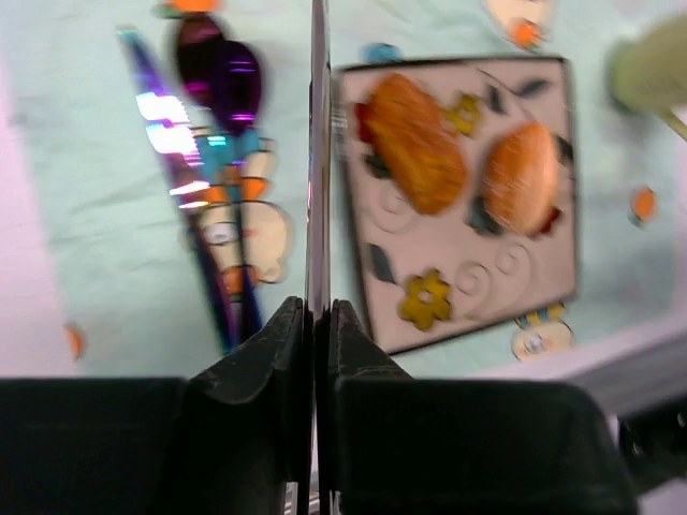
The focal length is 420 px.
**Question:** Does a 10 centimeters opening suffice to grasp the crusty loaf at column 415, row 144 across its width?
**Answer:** Yes

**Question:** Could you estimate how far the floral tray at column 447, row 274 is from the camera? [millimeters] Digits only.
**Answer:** 340

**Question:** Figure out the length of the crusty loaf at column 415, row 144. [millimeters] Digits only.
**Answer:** 97

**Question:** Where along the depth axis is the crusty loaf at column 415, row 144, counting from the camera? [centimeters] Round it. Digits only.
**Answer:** 29

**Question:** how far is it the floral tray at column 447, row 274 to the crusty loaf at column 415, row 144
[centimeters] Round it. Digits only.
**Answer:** 11

